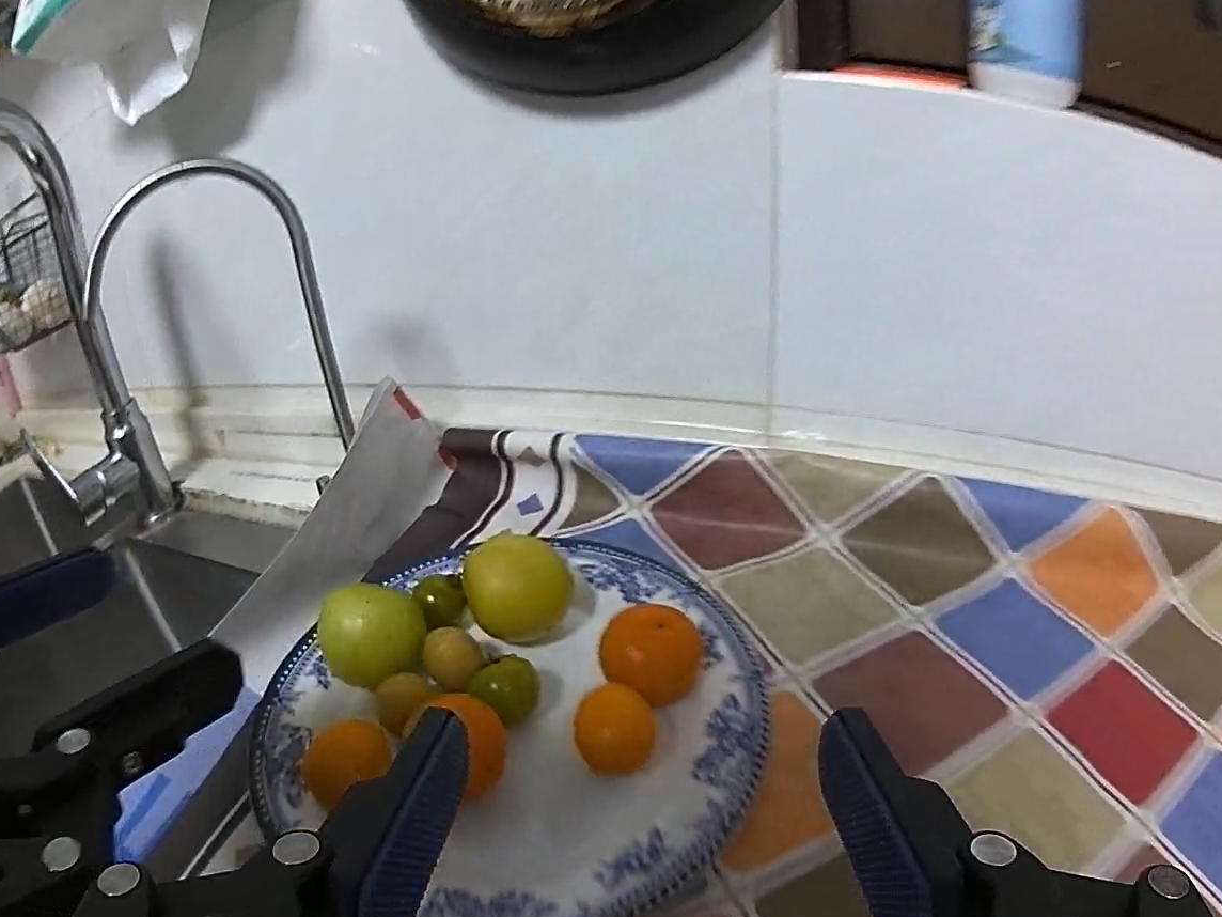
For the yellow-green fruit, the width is 4.8 cm.
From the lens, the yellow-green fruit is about 27.7 cm away.
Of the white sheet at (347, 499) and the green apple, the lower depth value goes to the green apple.
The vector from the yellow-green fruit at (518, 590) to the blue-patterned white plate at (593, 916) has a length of 14.0 cm.
